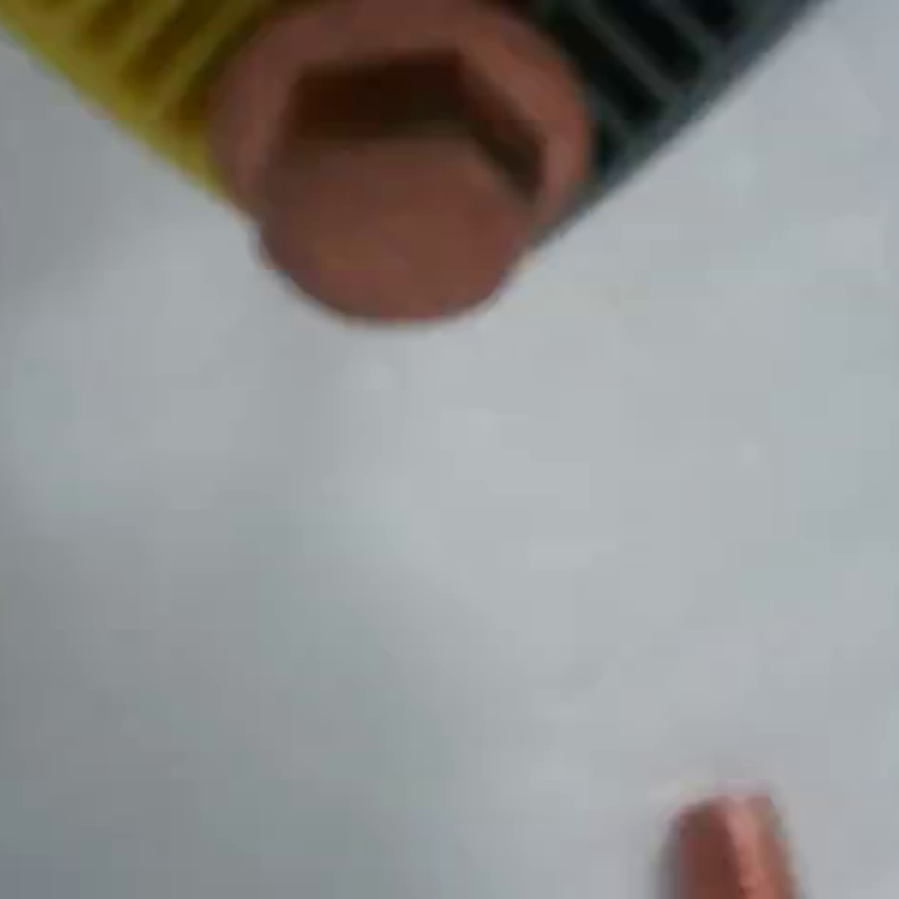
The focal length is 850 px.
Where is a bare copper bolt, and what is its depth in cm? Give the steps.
Pixel: (729, 847)
Edge pixels: (675, 846), (785, 846)
Size in pixels = 785 - 675 = 110 px
Real size ~ 2.2 cm
Distance = focal length * real size / size in pixels = 850 * 2.2 / 110 = 17.0 cm
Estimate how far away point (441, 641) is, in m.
0.183
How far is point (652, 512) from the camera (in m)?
0.170
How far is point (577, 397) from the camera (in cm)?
16.7
